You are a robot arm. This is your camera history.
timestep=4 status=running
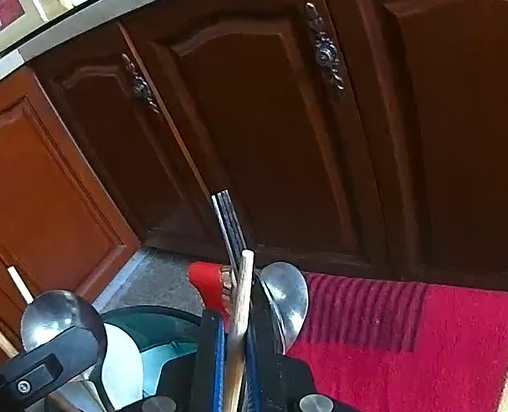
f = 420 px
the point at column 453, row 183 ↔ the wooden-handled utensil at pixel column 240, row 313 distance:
639 millimeters
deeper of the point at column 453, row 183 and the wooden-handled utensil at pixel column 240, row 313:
the point at column 453, row 183
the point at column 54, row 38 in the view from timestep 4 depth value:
831 millimeters
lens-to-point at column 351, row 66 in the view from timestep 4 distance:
602 millimeters
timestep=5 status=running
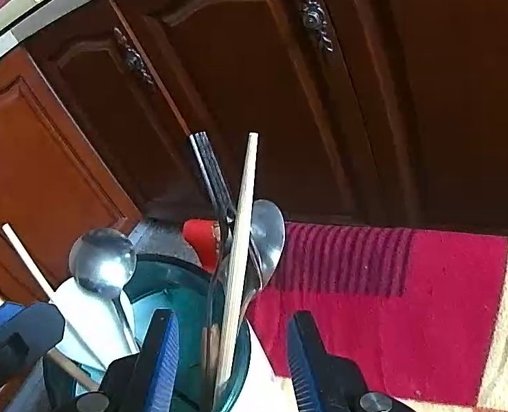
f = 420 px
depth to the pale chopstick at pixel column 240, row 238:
155 millimeters
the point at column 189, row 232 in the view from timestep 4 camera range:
1138 millimeters
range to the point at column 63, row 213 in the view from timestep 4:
1084 millimeters
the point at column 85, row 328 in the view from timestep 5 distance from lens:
229 millimeters
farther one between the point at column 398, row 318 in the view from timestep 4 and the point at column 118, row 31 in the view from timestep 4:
the point at column 118, row 31 in the view from timestep 4
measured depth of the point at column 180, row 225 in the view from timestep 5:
1348 millimeters
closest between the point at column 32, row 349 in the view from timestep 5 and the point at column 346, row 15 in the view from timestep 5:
the point at column 32, row 349 in the view from timestep 5
